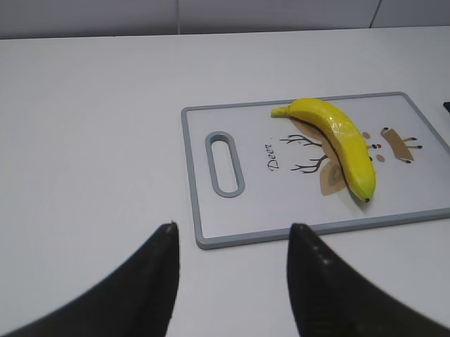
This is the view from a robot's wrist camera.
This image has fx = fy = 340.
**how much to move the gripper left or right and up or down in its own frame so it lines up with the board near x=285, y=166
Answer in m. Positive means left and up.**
(-0.071, -0.092)

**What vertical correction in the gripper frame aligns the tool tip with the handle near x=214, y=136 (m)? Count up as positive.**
-0.065

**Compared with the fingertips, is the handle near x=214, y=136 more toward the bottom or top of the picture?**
top

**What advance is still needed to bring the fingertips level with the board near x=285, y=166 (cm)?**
31.1

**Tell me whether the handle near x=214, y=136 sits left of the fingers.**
yes

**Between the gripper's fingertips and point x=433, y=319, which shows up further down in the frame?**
point x=433, y=319

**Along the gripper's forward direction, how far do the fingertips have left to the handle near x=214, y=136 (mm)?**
355

